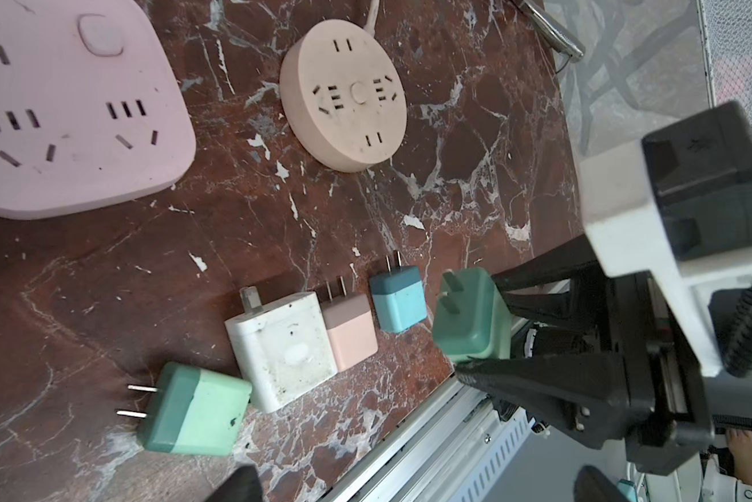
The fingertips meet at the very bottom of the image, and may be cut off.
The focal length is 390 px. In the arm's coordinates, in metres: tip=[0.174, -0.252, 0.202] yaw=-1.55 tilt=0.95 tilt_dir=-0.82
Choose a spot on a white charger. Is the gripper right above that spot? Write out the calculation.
White charger: at (277, 336)
Spot straight below the gripper: (194, 394)
Offset right in the picture ≈ 0.043 m
Offset up in the picture ≈ 0.028 m
Picture right, in the arm's axes = (cos(yaw), sin(yaw)) = (cos(-1.55), sin(-1.55)) = (0.021, -1.000)
Picture up, in the arm's axes = (-sin(yaw), cos(yaw)) = (1.000, 0.021)
Move = offset right × picture right + offset up × picture up = 0.043 × (0.021, -1.000) + 0.028 × (1.000, 0.021) = (0.029, -0.042) m
Goal = tip + move = (0.174, -0.252) + (0.029, -0.042) = (0.203, -0.294) m
Length of the move = √(0.029² + (-0.042)²) = 0.051 m
Lined up (within 0.02 m)? 0.051 ≥ 0.02, so no
